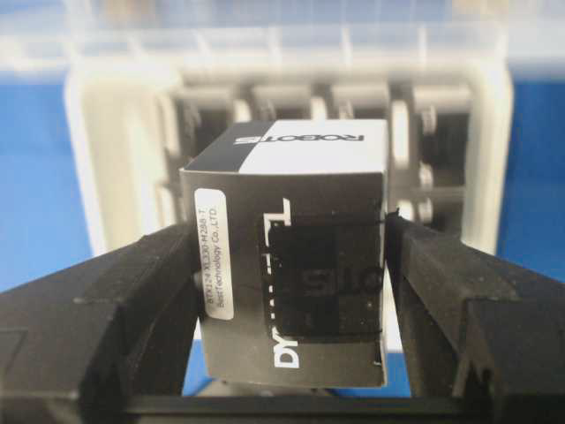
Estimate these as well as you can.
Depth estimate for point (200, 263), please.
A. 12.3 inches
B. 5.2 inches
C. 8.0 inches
B. 5.2 inches
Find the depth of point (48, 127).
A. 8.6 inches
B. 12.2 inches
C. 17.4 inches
C. 17.4 inches
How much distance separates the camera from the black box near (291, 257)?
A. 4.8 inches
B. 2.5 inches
A. 4.8 inches
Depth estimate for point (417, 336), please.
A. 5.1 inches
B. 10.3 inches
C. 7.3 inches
A. 5.1 inches
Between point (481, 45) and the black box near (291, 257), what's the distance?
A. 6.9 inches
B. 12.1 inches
B. 12.1 inches
